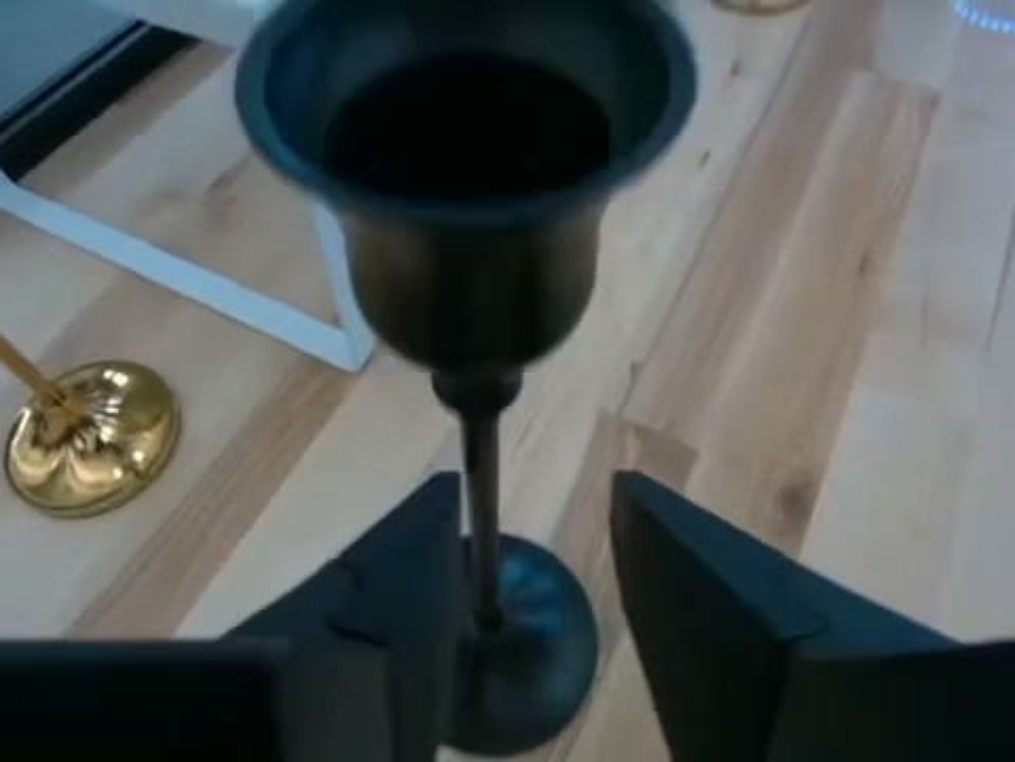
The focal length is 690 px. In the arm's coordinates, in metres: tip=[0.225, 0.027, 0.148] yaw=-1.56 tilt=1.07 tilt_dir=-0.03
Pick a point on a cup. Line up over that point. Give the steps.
Cup: at (464, 147)
Spot straight below the gripper: (541, 508)
Error right in the picture ≈ -0.015 m
Error up in the picture ≈ 0.006 m
Picture right, in the arm's axes = (cos(yaw), sin(yaw)) = (cos(-1.56), sin(-1.56)) = (0.011, -1.000)
Picture up, in the arm's axes = (-sin(yaw), cos(yaw)) = (1.000, 0.011)
Move = error right * picture right + error up * picture up = -0.015 * (0.011, -1.000) + 0.006 * (1.000, 0.011) = (0.006, 0.015) m
Target = tip + move = (0.225, 0.027) + (0.006, 0.015) = (0.231, 0.042) m
Distance to move = sqrt(0.006^2 + 0.015^2) = 0.016 m
Lined up before the move (within 0.02 m)? 0.016 < 0.02, so yes
